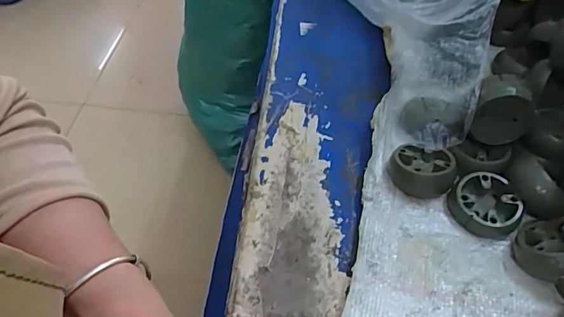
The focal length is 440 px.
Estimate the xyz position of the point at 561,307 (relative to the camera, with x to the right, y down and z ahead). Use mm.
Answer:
(194, 103, 305)

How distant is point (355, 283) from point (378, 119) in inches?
6.20

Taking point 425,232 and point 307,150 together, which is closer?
point 425,232

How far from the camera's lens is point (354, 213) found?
0.35m

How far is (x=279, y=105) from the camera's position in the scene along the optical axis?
425mm

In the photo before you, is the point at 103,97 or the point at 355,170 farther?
the point at 103,97

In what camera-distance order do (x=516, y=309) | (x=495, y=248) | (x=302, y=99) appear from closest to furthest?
(x=516, y=309)
(x=495, y=248)
(x=302, y=99)

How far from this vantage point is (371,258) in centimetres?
31.9

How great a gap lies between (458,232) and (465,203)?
0.077 ft

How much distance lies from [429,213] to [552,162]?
0.12 m

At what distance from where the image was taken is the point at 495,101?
1.144 ft

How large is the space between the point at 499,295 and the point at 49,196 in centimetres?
29.7

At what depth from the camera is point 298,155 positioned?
0.39 m

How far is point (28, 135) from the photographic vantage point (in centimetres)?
27.8

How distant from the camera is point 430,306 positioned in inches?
11.60

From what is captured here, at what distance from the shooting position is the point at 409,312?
0.960 feet

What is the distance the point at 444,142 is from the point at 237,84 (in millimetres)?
800

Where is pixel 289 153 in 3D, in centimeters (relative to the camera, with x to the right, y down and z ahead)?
(0.6, -0.5, 38.9)

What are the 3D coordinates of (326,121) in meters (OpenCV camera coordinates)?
(0.042, -0.035, 0.418)

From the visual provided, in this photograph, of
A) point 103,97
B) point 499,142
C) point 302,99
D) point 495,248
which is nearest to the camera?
point 495,248

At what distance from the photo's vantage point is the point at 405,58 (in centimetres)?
37.7

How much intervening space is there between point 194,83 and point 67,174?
0.94 meters

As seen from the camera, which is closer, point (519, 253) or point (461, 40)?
point (519, 253)
